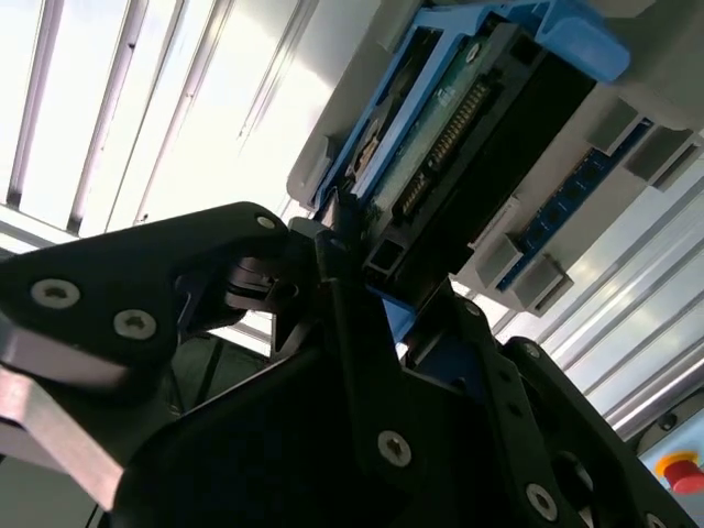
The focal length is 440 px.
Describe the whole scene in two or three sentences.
A black robotic gripper with visible screws reaches toward a pale grey fixture holding a blue frame, a black part and a green circuit board with a connector. A narrow blue board sits in grey holders nearby. Bright silvery slatted surfaces fill the background, with a red button on a yellow base at the lower right.

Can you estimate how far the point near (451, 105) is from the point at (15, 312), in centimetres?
Straight line: 9.8 centimeters.

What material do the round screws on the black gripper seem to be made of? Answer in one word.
Metal

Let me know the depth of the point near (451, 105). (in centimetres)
It's about 10.8 centimeters away.

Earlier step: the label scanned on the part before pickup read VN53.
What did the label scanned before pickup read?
It read VN53.

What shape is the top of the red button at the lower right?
The top of the red button is round.

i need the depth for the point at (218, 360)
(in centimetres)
Approximately 139.0 centimeters.

